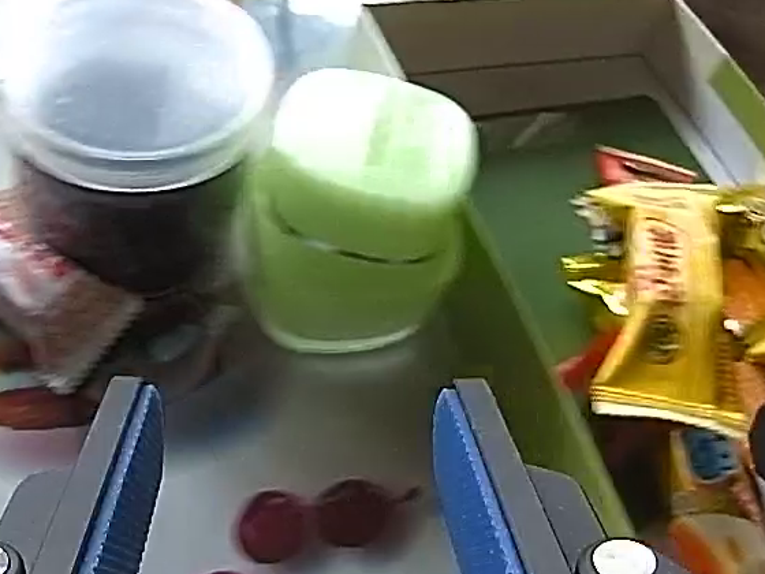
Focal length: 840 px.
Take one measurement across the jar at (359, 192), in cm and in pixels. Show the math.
Actual span ~ 7.3 cm
Endpoints: (333, 351), (378, 76)
Span in pixels = sqrt((378 - 333)**2 + (351 - 76)**2) = 279 px
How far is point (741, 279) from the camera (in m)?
0.263
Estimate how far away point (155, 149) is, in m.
0.191
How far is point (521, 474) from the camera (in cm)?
9.3
